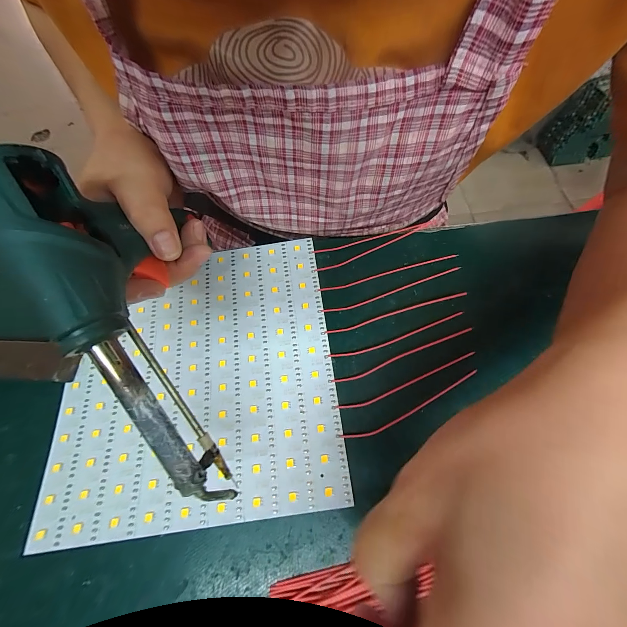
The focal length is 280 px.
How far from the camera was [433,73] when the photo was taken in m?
0.145

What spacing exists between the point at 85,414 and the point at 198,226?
16.8 centimetres

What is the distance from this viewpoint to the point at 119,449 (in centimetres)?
20.2

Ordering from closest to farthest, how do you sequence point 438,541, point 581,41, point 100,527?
1. point 438,541
2. point 581,41
3. point 100,527

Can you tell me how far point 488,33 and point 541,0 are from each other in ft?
0.065

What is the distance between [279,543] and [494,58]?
290mm

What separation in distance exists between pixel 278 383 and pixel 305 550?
106 mm

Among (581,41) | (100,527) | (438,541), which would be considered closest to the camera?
(438,541)

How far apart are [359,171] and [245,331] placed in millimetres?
147

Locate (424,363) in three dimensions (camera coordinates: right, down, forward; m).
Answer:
(0.085, 0.038, 0.214)

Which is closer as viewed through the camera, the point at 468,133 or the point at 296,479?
the point at 468,133

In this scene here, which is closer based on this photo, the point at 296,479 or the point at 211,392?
the point at 296,479

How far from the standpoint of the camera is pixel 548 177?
1.336 m

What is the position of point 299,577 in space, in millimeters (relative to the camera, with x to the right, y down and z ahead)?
(-8, 160, 169)

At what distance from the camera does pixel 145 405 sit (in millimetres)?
128

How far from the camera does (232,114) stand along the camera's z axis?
0.507 ft

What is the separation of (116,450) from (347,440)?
0.167 m

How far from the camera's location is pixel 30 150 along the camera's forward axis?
0.116m

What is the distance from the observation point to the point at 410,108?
0.516 feet

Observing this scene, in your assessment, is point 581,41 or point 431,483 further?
point 581,41

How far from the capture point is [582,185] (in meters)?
1.303

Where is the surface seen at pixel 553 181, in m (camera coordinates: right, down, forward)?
(1.134, -0.625, 1.324)

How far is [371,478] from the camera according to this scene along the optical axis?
186 mm
